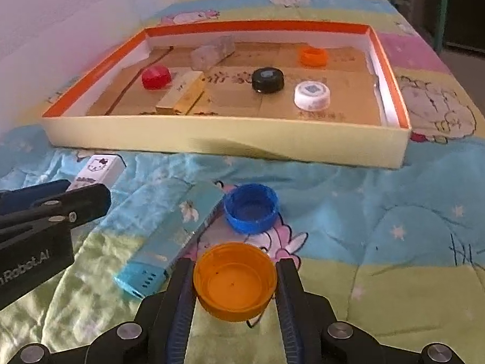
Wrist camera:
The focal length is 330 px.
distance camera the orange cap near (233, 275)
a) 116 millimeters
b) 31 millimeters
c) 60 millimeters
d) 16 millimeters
a
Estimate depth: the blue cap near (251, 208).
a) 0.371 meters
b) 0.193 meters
b
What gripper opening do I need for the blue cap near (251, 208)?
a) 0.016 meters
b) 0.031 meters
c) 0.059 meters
b
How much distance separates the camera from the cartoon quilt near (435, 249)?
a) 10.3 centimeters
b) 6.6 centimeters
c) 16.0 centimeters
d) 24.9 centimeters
c
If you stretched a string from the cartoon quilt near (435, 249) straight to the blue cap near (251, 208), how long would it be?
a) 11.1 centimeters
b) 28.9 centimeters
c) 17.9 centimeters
a
